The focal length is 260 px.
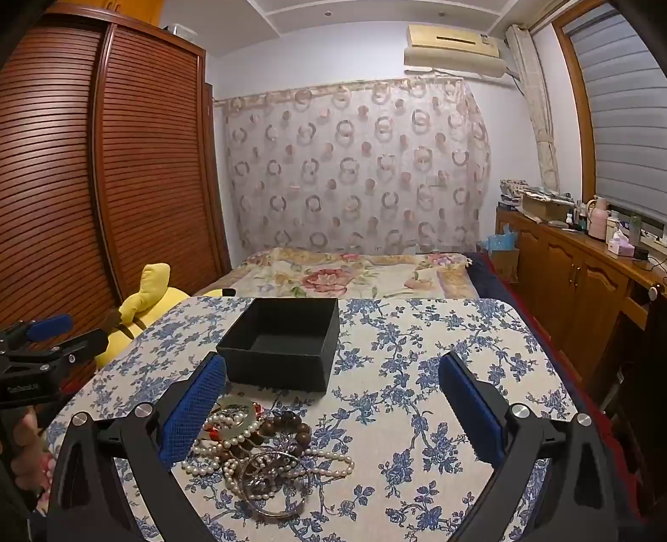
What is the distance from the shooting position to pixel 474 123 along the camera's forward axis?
5.597ft

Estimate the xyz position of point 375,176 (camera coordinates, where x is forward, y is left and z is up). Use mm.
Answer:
(2045, -340, 774)

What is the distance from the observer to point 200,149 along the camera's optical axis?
47.43 inches

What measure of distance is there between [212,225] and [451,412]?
4.886ft

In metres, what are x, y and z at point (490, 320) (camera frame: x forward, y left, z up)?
(0.366, -0.254, -0.077)

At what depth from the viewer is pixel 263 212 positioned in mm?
2287

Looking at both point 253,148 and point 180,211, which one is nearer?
point 180,211

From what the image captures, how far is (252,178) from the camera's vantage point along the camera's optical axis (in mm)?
2189

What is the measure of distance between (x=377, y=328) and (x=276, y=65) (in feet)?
8.168

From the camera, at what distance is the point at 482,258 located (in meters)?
1.363

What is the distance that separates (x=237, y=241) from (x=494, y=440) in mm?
2571

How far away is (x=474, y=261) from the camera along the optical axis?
1323 millimetres

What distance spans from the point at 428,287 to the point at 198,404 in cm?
115.6

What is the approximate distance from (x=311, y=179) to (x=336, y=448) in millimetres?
2147

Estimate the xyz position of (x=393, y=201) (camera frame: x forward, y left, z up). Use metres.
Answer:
(2.086, -0.497, 0.580)

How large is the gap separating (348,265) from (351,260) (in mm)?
82

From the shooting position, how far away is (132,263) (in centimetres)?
82.2

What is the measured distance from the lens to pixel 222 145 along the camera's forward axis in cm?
209.5

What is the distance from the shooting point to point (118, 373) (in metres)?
0.295

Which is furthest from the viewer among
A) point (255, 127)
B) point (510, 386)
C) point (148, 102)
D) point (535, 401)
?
point (255, 127)

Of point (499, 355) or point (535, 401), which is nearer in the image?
point (535, 401)

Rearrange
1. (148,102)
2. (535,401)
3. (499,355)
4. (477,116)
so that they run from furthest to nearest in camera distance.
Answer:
(477,116) → (148,102) → (499,355) → (535,401)
